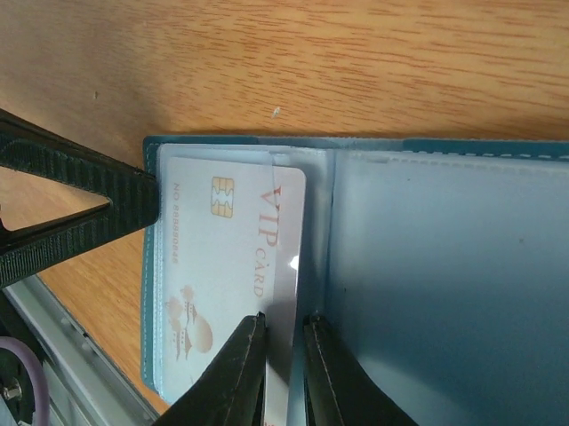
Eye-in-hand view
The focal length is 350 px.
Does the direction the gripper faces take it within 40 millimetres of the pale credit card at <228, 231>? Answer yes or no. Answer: yes
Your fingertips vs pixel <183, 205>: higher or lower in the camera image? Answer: The fingertips are lower in the camera image.
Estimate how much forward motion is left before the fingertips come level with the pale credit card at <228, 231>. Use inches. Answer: 0.7 inches more.
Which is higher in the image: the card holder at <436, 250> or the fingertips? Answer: The card holder at <436, 250> is higher in the image.
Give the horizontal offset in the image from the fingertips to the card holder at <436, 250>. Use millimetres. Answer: 32 millimetres to the right, approximately.
